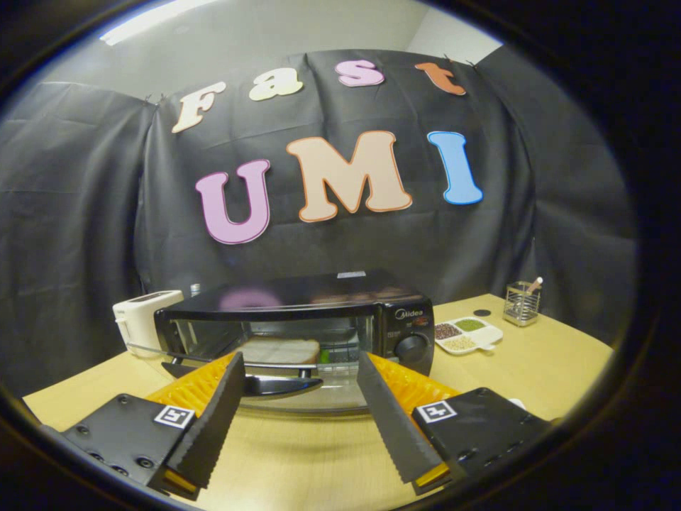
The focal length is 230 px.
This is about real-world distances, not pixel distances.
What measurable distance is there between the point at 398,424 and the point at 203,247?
2.788 ft

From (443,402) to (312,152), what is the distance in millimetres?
782

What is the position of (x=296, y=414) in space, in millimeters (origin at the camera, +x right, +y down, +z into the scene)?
(-54, 275, 267)

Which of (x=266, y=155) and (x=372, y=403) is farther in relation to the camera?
(x=266, y=155)

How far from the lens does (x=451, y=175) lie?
2.285ft

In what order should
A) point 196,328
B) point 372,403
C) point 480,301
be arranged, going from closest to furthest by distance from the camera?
1. point 372,403
2. point 196,328
3. point 480,301

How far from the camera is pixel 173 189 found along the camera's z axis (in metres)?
0.721

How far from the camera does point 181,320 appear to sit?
24.0cm

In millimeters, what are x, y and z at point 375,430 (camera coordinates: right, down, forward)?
(63, 269, 226)

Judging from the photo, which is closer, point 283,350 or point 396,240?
point 283,350

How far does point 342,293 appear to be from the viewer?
0.946 feet

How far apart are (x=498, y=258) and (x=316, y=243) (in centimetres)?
66.6

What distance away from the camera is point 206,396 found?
7.5 centimetres

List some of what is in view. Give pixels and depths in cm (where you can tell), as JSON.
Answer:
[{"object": "black toaster oven", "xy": [297, 319], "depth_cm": 23.5}, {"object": "pale wooden table", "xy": [552, 370]}, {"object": "wire-mesh holder", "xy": [520, 304]}, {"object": "white boxy appliance", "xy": [145, 323], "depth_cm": 39.9}]

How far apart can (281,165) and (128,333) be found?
0.753 meters

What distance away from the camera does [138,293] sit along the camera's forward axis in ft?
2.275

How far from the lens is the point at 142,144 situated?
687 mm

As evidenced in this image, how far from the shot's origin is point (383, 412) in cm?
8.6
